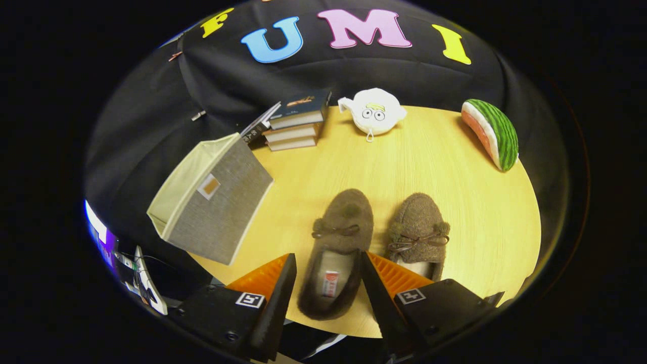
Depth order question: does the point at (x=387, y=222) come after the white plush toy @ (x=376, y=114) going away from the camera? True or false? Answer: false
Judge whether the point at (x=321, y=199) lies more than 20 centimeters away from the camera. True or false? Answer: true
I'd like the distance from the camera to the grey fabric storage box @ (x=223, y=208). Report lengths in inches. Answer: 10.6 inches
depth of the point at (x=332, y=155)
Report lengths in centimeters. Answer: 42.4 centimeters
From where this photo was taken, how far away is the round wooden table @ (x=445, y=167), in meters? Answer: 0.310 meters
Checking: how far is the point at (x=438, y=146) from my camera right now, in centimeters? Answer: 35.5 centimeters
